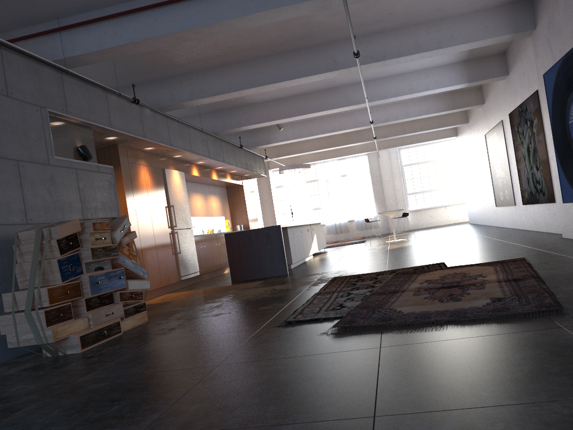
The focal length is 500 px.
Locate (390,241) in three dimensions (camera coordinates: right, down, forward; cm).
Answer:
(263, 48, 1565)

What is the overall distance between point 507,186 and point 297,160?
9.85 m

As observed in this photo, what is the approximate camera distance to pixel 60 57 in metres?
6.39

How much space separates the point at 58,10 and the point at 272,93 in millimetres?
5607

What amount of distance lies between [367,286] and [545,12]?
5.21 meters

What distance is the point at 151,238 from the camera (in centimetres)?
903

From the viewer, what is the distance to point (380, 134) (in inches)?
675

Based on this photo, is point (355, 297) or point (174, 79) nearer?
point (355, 297)

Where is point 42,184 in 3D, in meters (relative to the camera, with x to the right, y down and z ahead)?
(-3.04, -0.47, 5.68)

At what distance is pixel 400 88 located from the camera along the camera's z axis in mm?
11322

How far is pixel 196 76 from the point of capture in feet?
29.9

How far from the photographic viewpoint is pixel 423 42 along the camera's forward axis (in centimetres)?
842

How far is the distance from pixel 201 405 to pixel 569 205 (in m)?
7.12

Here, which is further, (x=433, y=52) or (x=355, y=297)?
(x=433, y=52)

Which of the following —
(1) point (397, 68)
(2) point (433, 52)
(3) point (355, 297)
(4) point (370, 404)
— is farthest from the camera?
(1) point (397, 68)

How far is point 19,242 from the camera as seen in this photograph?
483 centimetres

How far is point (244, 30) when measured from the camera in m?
7.61

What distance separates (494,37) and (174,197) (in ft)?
21.8

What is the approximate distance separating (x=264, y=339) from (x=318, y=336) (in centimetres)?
47

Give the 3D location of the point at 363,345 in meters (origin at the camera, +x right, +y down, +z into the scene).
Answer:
(0.37, 0.79, 3.30)

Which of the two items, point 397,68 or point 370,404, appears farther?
point 397,68

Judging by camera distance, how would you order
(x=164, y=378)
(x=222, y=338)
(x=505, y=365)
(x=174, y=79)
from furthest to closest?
(x=174, y=79), (x=222, y=338), (x=164, y=378), (x=505, y=365)

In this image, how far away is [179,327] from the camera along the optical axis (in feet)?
17.1
